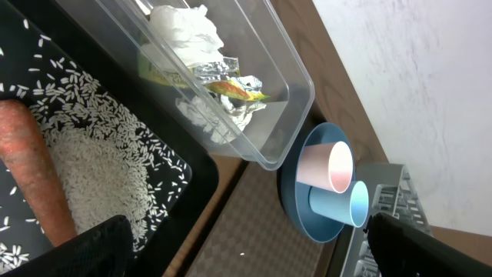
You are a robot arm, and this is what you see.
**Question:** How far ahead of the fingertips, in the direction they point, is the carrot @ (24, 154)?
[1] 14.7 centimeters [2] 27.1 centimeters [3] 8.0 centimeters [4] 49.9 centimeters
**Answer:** 3

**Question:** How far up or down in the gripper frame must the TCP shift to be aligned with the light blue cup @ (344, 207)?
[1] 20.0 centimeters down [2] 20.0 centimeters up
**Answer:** 1

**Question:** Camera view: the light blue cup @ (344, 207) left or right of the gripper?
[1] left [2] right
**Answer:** 2

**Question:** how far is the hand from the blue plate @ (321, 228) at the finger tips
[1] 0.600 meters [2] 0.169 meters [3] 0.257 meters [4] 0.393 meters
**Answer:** 4

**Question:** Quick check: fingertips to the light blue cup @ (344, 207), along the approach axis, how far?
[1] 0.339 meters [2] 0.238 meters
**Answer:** 2

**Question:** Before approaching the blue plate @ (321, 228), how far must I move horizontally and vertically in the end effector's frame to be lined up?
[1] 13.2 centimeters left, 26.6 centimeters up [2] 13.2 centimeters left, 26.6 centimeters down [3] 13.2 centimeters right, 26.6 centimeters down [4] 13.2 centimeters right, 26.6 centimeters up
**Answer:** 3

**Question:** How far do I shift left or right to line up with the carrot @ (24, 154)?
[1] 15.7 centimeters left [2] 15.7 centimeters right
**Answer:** 1

